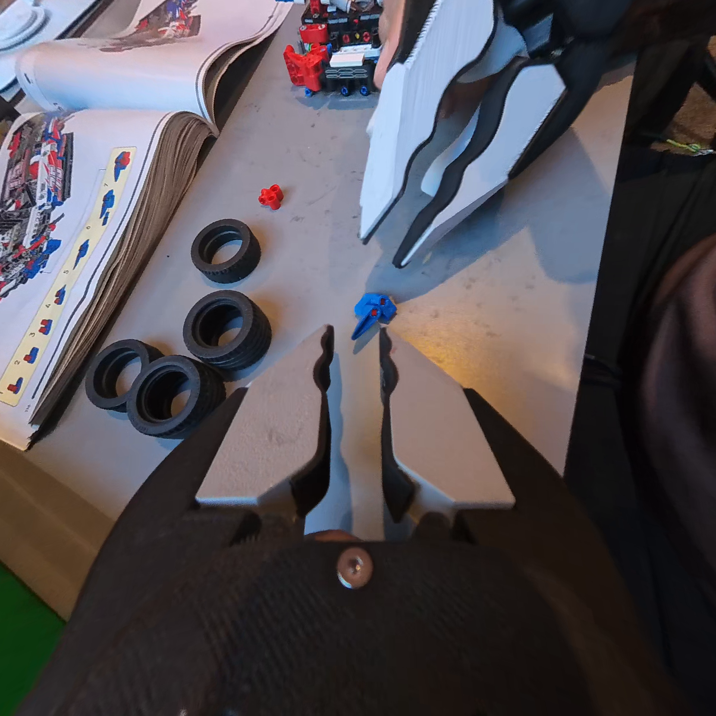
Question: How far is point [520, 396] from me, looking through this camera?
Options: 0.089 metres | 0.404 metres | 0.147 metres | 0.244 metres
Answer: 0.147 metres

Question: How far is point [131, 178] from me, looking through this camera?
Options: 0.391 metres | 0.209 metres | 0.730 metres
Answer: 0.209 metres

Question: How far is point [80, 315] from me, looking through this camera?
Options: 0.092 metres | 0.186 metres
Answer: 0.186 metres

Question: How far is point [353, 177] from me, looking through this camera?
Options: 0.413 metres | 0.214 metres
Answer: 0.214 metres

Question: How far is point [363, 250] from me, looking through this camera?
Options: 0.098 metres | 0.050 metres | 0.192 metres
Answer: 0.192 metres

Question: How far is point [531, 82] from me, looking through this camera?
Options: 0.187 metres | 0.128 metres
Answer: 0.128 metres

